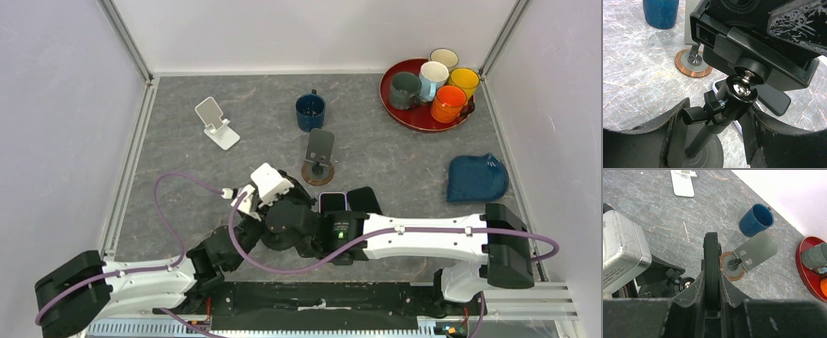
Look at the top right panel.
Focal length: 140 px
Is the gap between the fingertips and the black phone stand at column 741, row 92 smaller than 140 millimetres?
yes
